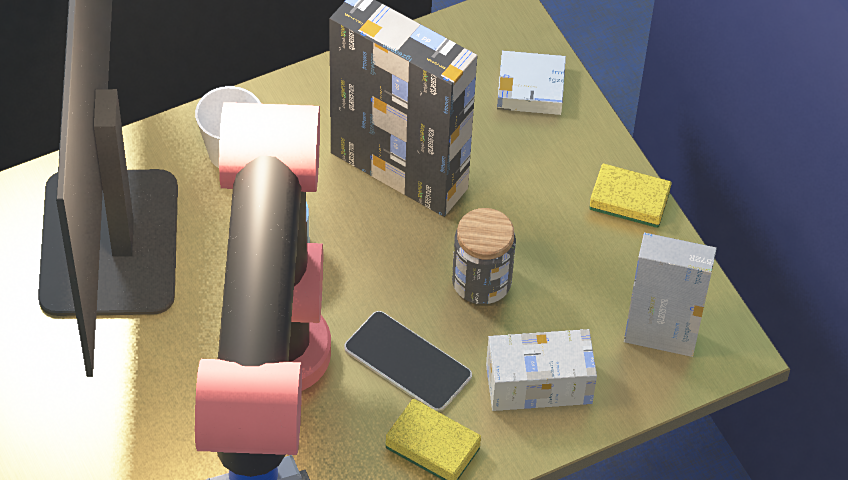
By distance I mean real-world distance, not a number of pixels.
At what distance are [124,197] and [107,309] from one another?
15.3 cm

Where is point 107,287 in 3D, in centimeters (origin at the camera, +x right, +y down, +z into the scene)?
(-39.5, 5.9, 301.4)

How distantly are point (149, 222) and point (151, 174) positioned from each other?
7.6 centimetres

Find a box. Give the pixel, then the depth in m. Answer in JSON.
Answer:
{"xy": [541, 369], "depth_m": 2.895}

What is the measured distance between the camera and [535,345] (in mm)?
2914

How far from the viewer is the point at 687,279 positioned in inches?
112.52

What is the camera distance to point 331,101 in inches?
120.53

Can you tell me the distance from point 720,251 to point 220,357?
1.365 m

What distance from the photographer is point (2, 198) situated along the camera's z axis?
310.0 centimetres

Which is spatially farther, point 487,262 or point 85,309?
point 487,262

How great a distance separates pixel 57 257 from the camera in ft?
9.967

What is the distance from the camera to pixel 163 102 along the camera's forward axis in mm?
3656

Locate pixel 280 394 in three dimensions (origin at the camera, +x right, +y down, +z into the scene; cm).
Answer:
(-14.4, 15.5, 242.4)

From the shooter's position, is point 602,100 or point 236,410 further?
point 602,100

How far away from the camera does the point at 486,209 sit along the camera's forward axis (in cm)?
297.0

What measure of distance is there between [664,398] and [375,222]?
44.0 centimetres

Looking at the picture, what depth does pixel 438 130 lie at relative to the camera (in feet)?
9.720

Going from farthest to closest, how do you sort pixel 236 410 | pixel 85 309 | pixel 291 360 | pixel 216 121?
pixel 216 121, pixel 291 360, pixel 85 309, pixel 236 410
